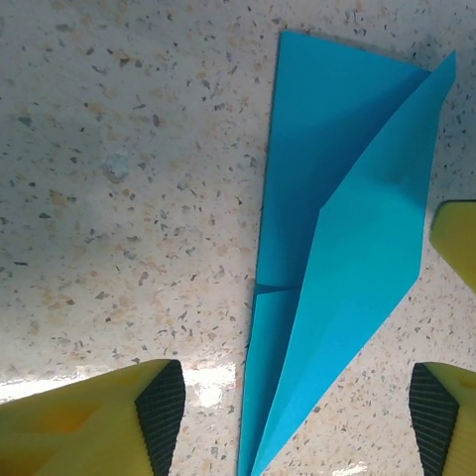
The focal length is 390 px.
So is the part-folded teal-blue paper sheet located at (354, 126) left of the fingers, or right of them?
right
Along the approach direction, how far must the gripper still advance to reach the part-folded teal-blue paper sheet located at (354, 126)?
about 4 in
